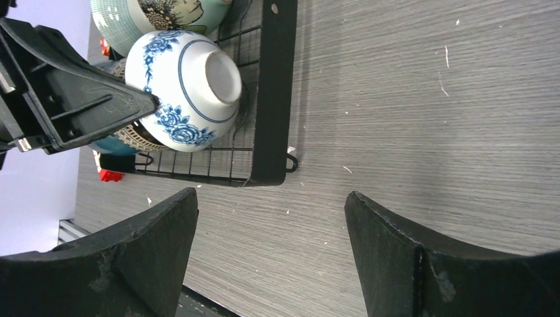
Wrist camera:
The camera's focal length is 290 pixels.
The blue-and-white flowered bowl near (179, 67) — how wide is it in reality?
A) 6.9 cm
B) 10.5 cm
B) 10.5 cm
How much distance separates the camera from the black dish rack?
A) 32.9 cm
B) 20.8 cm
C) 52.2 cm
A) 32.9 cm
